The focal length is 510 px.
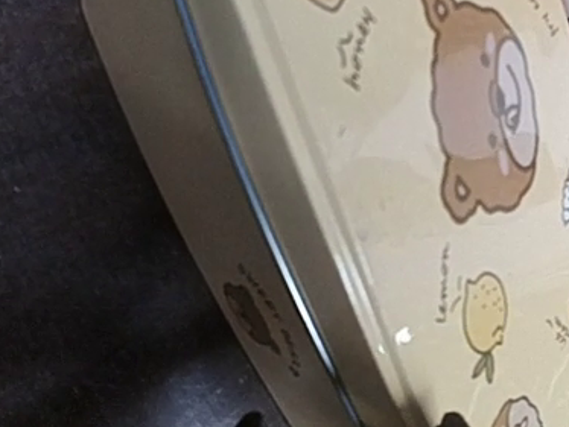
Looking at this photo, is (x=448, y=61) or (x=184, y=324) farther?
(x=184, y=324)

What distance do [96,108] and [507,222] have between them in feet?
0.33

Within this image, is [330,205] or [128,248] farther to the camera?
[128,248]

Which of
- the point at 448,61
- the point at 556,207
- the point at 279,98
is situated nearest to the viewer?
the point at 279,98

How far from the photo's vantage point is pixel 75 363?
11.0 cm

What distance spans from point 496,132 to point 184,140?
2.73 inches

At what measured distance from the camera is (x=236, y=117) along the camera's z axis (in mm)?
82

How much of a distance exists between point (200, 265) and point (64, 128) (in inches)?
1.82

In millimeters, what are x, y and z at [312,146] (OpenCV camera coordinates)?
(4, -11, 80)

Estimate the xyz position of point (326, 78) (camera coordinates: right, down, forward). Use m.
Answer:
(0.007, -0.022, 0.081)

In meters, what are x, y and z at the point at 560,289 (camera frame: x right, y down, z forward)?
(0.076, 0.023, 0.128)

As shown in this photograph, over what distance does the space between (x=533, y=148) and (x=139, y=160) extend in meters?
0.10

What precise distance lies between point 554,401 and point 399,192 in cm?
9.0

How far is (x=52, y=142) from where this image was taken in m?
0.11

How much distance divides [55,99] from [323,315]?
0.255 feet

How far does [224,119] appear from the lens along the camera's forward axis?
8.4cm

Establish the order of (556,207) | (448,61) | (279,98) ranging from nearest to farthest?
1. (279,98)
2. (448,61)
3. (556,207)

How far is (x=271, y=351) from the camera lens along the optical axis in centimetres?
11.7

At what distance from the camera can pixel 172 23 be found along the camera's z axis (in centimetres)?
8.3

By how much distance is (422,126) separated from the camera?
0.10 meters

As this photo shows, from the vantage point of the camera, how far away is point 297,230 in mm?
85

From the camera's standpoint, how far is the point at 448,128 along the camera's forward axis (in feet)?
0.33
